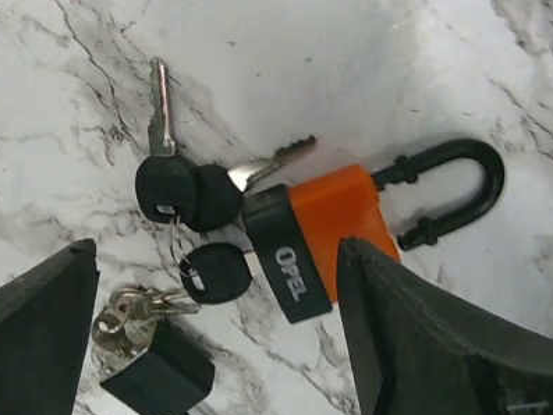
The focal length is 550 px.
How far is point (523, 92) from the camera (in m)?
0.170
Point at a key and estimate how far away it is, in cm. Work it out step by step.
Pixel: (163, 177)
Edge pixels: (165, 64), (165, 222)
Size in pixels = 222 - 64 = 158 px
Physical size ≈ 5.2 cm
Depth = focal length × physical size / size in pixels = 550 × 5.2 / 158 = 18.1 cm
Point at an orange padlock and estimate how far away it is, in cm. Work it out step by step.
Pixel: (297, 226)
Edge pixels: (261, 263), (502, 178)
Size in pixels = √((502 - 261)² + (263 - 178)²) = 256 px
Physical size ≈ 8.5 cm
Depth = focal length × physical size / size in pixels = 550 × 8.5 / 256 = 18.3 cm
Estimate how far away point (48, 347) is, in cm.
11.2
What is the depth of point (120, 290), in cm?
20.9
